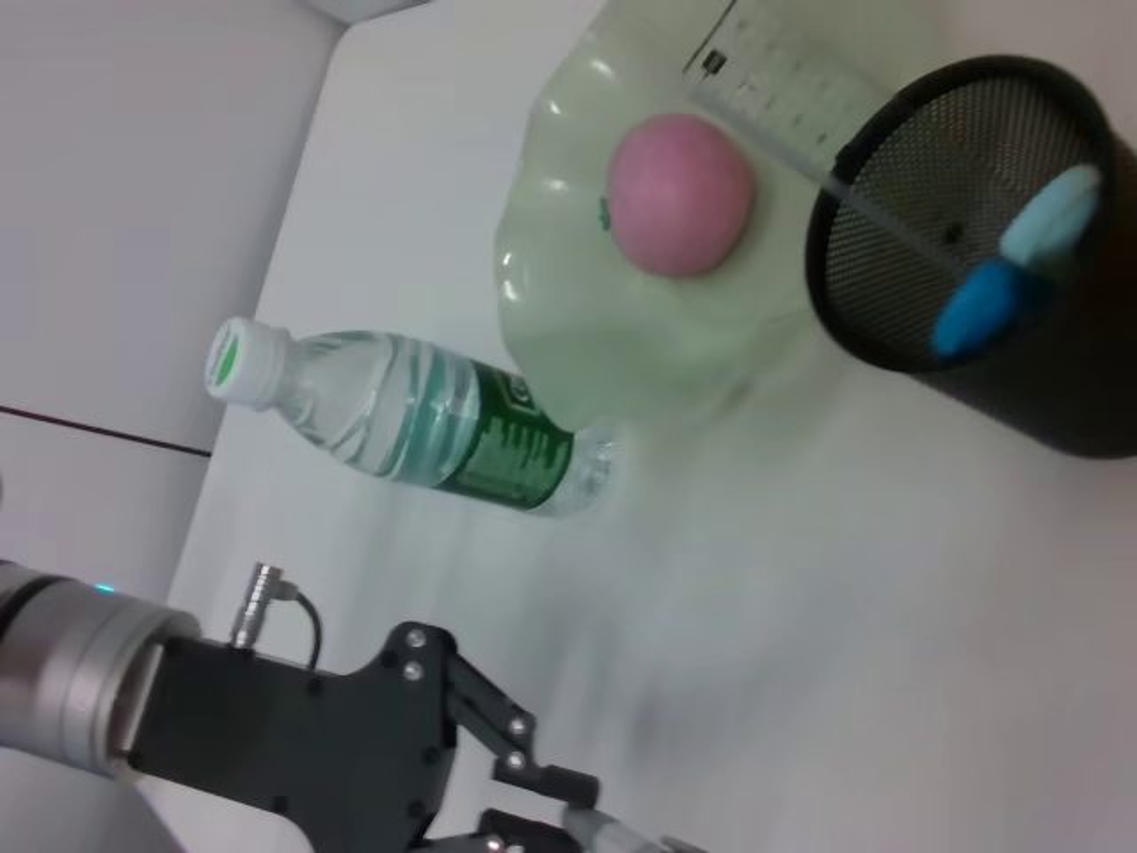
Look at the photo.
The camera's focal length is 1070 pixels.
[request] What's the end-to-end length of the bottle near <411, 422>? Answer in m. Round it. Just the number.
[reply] 0.18
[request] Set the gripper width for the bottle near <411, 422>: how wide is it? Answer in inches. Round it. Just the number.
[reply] 2
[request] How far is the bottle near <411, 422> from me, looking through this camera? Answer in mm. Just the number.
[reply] 423
